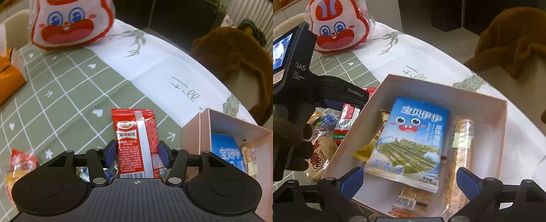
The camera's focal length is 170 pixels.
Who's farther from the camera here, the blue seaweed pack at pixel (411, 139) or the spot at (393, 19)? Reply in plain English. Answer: The spot at (393, 19) lies farther out.
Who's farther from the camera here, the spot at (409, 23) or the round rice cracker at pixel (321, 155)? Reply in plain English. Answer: The spot at (409, 23) lies farther out.
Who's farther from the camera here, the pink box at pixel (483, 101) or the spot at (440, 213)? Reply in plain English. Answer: The pink box at pixel (483, 101) lies farther out.
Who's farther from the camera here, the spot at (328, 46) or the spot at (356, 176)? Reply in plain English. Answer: The spot at (328, 46) lies farther out.
